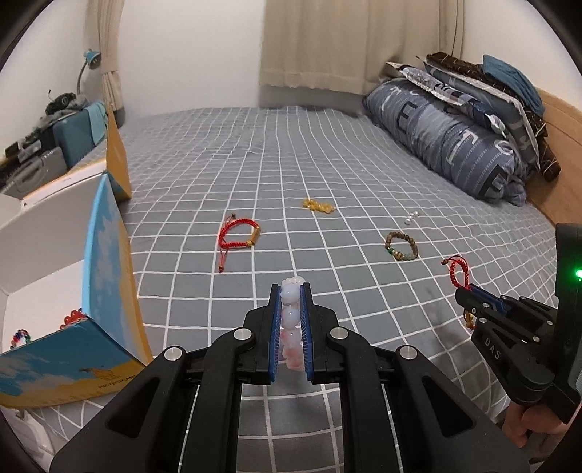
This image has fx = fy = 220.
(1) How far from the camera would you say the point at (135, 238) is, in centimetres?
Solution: I'd say 29.2 cm.
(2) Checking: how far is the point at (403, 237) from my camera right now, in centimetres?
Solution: That's 33.4 cm.
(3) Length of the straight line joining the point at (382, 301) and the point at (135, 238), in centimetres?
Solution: Estimated: 36.2 cm.
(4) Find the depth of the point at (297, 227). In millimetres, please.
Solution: Approximately 339 mm.
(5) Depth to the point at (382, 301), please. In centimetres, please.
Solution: Roughly 24.1 cm.
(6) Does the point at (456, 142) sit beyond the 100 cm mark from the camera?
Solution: No
